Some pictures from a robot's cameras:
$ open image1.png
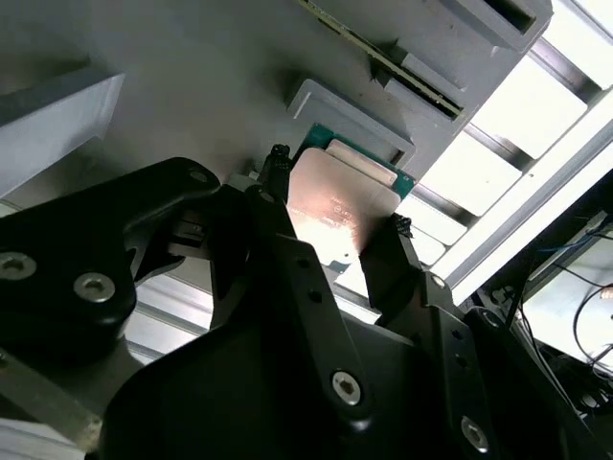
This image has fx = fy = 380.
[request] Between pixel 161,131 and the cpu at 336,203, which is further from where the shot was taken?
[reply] pixel 161,131
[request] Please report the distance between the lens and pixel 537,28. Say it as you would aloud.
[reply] thirteen centimetres
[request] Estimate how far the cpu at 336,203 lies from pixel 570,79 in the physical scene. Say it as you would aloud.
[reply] thirteen centimetres
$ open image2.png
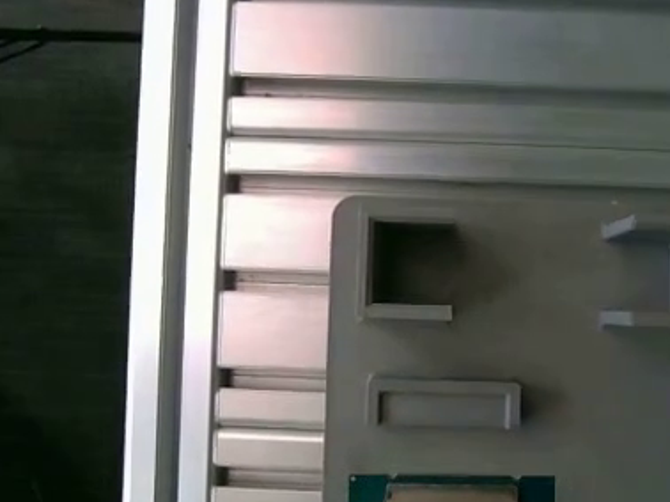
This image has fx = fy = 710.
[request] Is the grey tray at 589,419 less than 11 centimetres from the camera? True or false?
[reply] false
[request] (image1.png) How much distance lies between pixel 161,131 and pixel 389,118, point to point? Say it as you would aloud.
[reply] ten centimetres
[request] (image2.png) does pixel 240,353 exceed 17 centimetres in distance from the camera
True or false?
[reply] true
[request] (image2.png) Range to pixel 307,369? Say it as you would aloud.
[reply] twenty-nine centimetres
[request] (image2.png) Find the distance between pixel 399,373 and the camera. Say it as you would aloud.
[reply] twenty-eight centimetres
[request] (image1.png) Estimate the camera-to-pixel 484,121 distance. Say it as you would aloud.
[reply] eighteen centimetres
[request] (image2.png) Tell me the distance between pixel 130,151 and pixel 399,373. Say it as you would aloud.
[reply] one hundred one centimetres
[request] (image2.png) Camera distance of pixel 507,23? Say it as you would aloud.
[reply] twenty-nine centimetres
